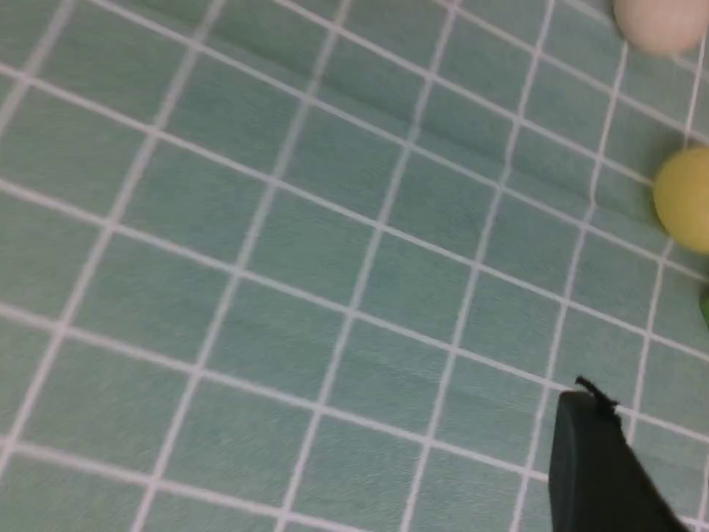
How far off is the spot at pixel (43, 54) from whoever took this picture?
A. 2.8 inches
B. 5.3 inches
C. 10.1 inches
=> C
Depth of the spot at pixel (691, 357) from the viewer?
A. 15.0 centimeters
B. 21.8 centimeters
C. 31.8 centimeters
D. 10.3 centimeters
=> C
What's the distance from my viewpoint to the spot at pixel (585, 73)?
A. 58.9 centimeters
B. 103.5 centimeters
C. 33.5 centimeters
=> C
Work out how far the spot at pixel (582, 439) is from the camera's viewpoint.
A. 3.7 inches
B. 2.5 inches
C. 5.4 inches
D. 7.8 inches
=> A
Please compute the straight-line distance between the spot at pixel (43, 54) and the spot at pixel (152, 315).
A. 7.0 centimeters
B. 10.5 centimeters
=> B
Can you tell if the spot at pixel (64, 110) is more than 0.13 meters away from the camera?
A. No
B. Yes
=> B
